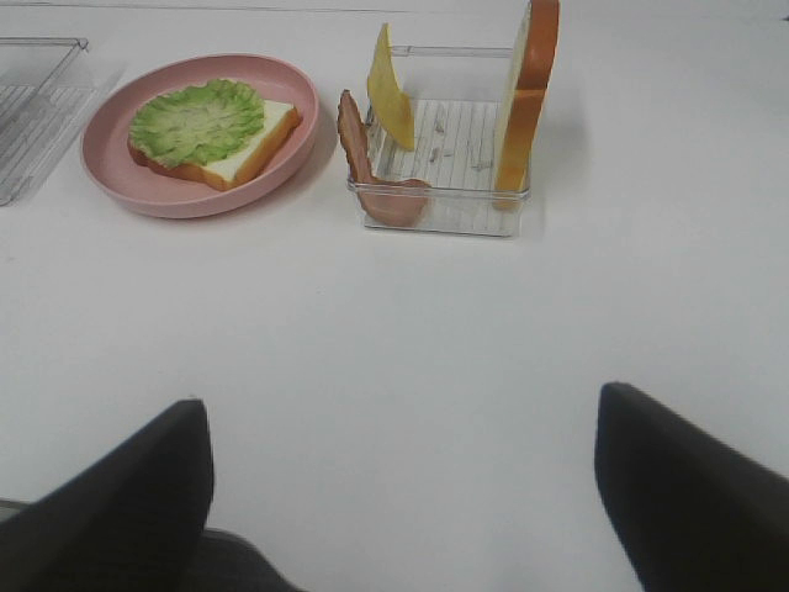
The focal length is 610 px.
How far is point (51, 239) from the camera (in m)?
0.50
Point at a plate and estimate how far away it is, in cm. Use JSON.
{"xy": [149, 194], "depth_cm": 51.7}
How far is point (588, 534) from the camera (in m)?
0.33
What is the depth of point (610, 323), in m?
0.42
